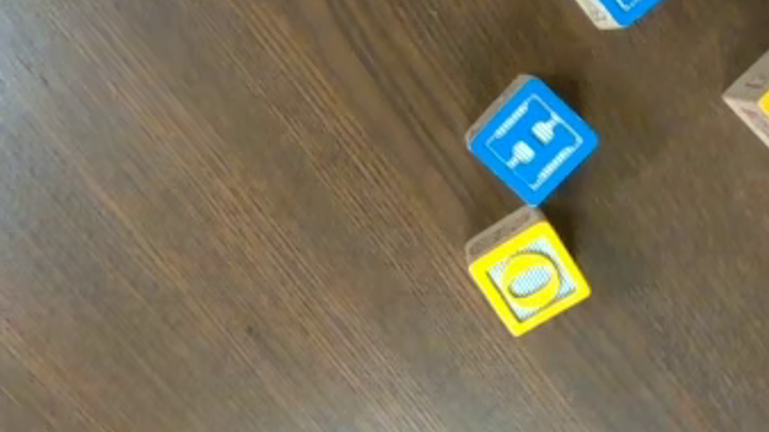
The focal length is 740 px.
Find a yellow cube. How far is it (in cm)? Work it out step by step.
Pixel: (522, 267)
Edges: (486, 295), (563, 246)
Span in the image = √((563 - 486)² + (295 - 246)²) = 91 px
Physical span ≈ 3.0 cm
Depth = focal length × physical span / span in the image = 740 × 3.0 / 91 = 24.4 cm
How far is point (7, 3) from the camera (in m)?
0.266
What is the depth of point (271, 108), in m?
0.268
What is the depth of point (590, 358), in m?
0.284
